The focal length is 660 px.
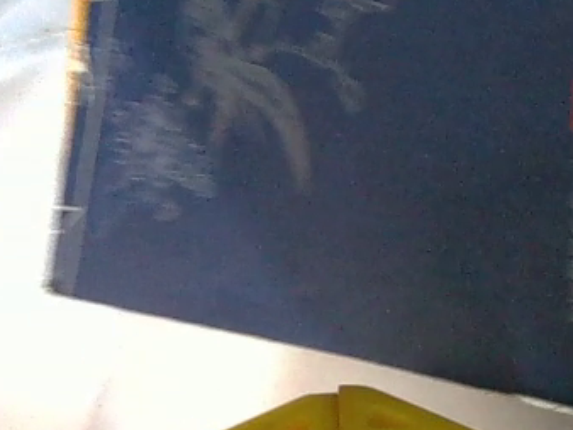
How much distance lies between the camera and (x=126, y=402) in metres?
0.176

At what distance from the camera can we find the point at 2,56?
0.195 m

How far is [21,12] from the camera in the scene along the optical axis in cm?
19.5

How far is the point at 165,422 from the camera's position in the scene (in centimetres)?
16.9

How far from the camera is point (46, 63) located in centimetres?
18.9

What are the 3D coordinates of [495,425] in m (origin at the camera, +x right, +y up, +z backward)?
(0.040, -0.040, -0.127)

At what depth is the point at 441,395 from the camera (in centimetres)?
13.3

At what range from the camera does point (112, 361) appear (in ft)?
0.576

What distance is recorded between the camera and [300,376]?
15.2 centimetres

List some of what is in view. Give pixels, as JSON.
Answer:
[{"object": "dark blue booklet", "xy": [378, 107]}]
